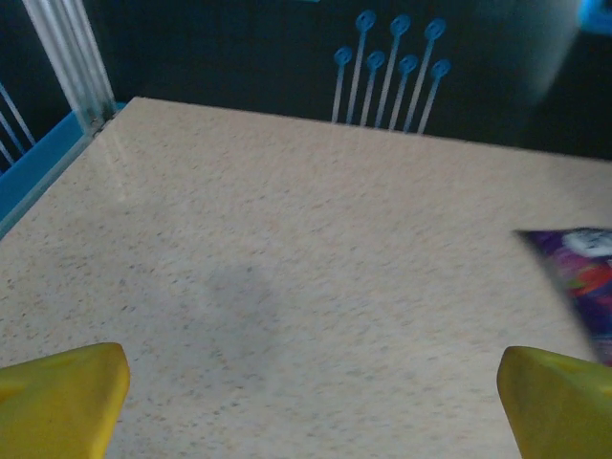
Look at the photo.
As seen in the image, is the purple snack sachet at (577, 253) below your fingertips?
No.
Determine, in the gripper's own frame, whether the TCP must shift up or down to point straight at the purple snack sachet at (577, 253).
Shift down.
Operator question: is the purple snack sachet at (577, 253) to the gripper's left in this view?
no
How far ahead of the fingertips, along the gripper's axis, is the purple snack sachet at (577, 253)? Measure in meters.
The purple snack sachet at (577, 253) is 0.215m ahead.
